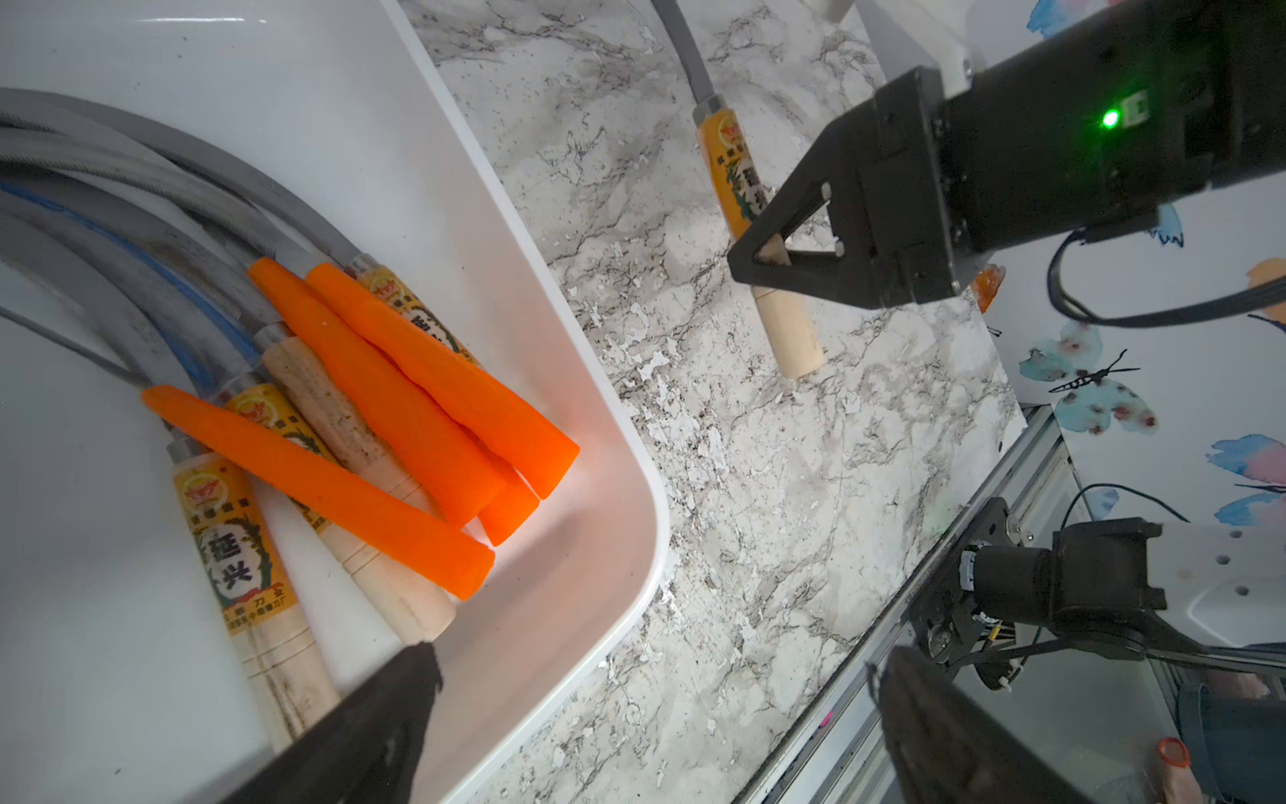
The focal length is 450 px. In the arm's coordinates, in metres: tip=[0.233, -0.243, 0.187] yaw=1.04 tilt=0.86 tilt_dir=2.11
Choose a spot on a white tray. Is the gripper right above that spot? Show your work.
White tray: at (310, 85)
Spot straight below the gripper: (491, 585)
Gap right in the picture: about -0.115 m
Gap up in the picture: about 0.242 m
Picture right, in the arm's axes = (cos(yaw), sin(yaw)) = (cos(1.04), sin(1.04)) = (0.506, 0.862)
Picture up, in the arm's axes = (-sin(yaw), cos(yaw)) = (-0.862, 0.506)
Move = gap right * picture right + gap up * picture up = -0.115 * (0.506, 0.862) + 0.242 * (-0.862, 0.506) = (-0.267, 0.023) m
New position = tip + move = (0.233, -0.243) + (-0.267, 0.023) = (-0.034, -0.220) m
Distance to move = sqrt((-0.267)^2 + 0.023^2) = 0.268 m
Lined up (within 0.02 m)? 0.268 >= 0.02, so no
